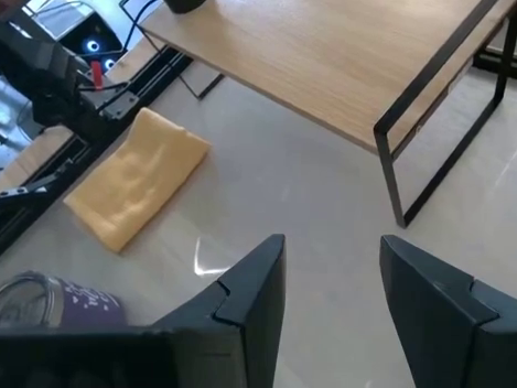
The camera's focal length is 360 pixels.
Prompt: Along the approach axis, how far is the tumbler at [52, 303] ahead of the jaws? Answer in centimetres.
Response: The tumbler at [52, 303] is 19.5 cm ahead.

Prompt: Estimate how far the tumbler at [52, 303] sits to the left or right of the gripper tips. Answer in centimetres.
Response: It's 26.7 cm to the left.

